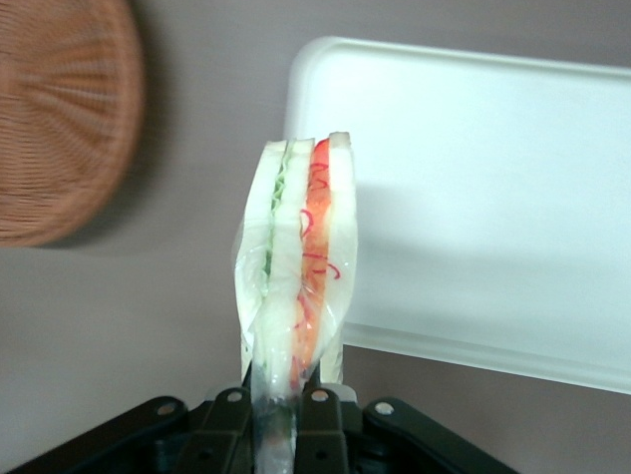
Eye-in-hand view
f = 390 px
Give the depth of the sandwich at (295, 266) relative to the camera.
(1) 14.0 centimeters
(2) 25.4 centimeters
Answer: 1
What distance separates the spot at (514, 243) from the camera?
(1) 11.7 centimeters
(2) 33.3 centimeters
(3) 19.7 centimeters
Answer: 2
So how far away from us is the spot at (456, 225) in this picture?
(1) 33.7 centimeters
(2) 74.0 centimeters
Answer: 1
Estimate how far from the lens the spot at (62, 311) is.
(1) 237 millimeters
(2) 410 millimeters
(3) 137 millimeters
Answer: 2
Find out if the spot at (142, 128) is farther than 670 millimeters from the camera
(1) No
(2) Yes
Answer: 1
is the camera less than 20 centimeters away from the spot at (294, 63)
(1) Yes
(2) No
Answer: 2
